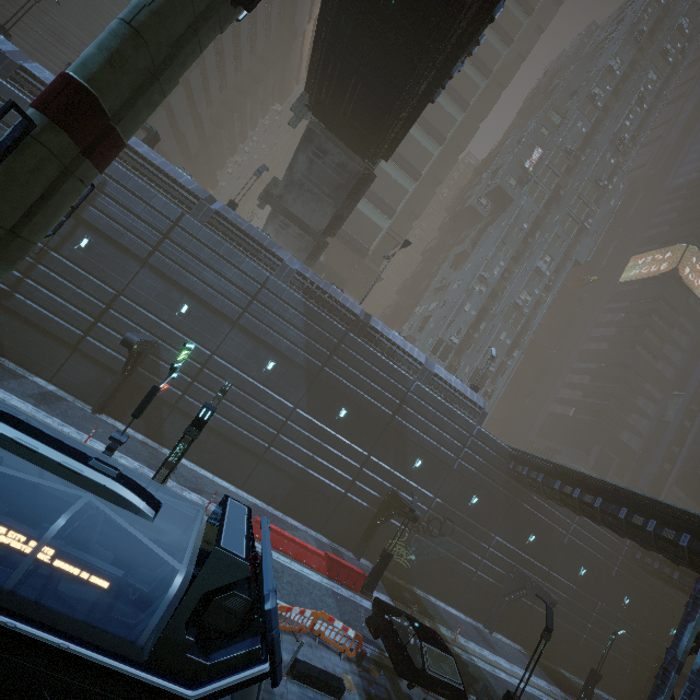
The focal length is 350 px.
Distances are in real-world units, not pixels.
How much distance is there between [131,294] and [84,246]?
3.41 metres

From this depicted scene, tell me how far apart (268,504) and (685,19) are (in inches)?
3371

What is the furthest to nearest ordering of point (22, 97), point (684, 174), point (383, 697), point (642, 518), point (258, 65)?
1. point (684, 174)
2. point (258, 65)
3. point (22, 97)
4. point (642, 518)
5. point (383, 697)

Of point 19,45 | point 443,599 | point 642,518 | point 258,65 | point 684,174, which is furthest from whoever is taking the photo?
point 684,174

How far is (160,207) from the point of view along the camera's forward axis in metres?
20.2

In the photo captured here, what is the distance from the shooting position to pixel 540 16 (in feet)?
169

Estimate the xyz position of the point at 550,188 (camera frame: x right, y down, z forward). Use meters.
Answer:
(25.93, -20.84, 45.22)

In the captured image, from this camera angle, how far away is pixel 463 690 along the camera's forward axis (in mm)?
11438

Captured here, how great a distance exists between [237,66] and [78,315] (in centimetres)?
3981

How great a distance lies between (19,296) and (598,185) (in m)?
61.4

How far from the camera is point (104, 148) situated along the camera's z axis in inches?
360

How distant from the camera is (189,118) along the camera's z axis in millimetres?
37812

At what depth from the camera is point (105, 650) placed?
168 inches

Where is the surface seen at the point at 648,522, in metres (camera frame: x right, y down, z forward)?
(14.41, 8.33, 16.92)

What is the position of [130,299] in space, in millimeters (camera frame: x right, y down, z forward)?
(-12639, -2931, 20172)

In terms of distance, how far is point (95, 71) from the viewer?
25.7ft

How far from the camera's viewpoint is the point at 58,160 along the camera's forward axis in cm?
815

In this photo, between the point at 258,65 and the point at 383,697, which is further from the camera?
the point at 258,65

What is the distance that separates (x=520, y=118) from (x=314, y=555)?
81384mm

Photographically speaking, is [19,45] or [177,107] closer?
[19,45]

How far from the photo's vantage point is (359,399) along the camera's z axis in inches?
918

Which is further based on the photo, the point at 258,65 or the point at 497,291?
the point at 258,65

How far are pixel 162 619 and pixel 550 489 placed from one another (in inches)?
953
